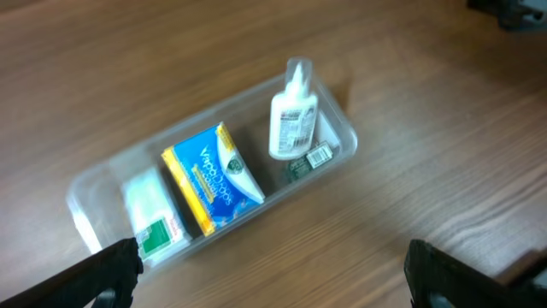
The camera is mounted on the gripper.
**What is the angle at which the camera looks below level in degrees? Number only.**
76

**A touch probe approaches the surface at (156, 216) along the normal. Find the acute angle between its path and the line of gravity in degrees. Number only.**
23

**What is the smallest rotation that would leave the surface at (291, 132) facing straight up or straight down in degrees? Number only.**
51

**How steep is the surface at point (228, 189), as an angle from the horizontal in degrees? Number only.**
5

